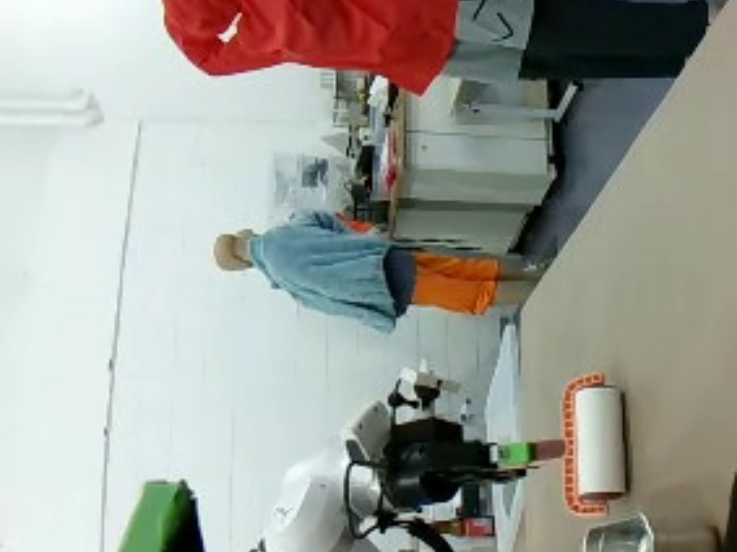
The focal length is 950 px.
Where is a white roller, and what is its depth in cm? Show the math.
Position in the image: (597, 404)
Endpoints: (598, 386), (602, 498)
Span in pixels = √((602 - 598)² + (498 - 386)²) = 112 px
Actual span ≈ 10.4 cm
Depth = focal length × actual span / span in pixels = 950 × 10.4 / 112 = 88.2 cm
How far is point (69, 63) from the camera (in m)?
4.493
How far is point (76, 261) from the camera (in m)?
4.732
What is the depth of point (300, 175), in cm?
542.6
